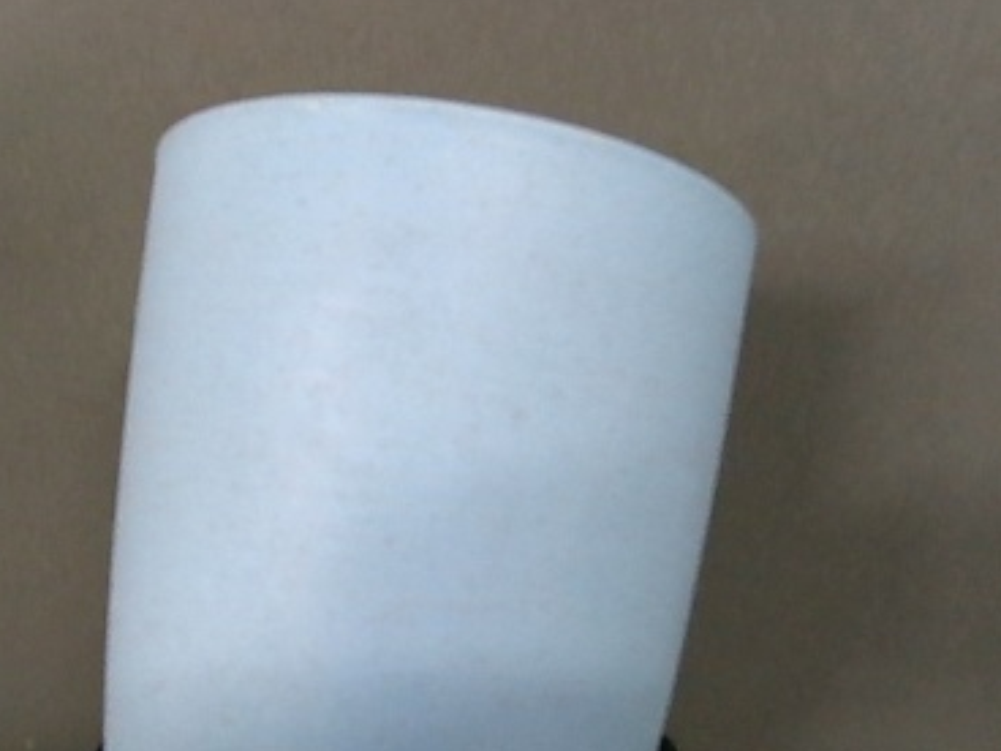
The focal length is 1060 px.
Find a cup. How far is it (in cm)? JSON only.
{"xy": [436, 344], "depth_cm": 10.3}
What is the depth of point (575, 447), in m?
0.11
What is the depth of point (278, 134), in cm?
10.5
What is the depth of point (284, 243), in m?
0.11
